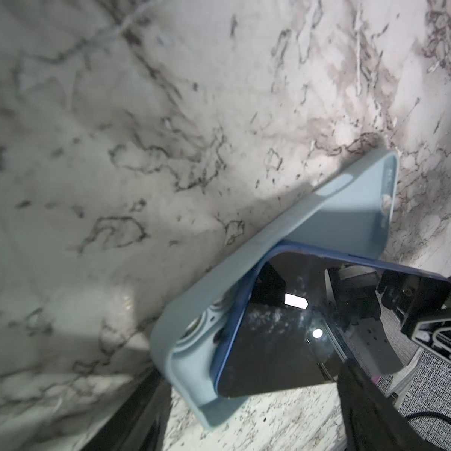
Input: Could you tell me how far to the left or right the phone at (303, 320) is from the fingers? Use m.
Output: right 0.025m
